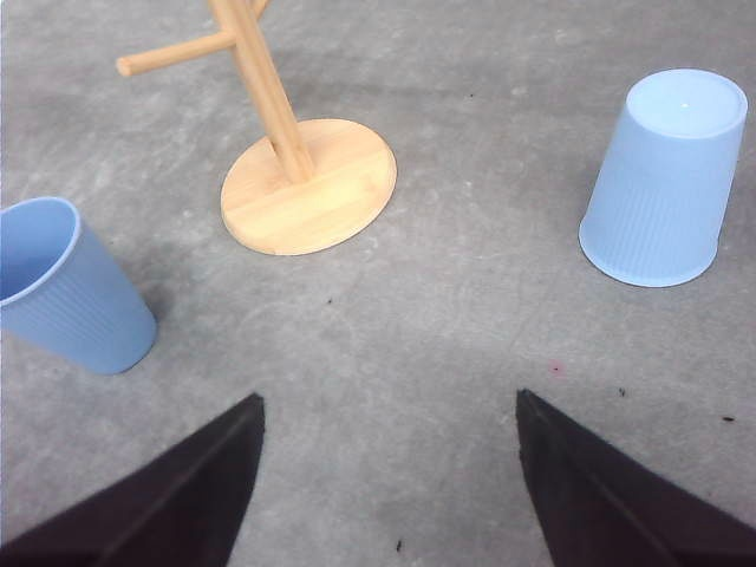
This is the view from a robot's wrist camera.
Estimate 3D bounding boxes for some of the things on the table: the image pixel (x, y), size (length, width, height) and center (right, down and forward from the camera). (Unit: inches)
- blue plastic cup: [655, 215], [2.7, 2.6, 4.3], [6.3, -2.1, 12.2] in

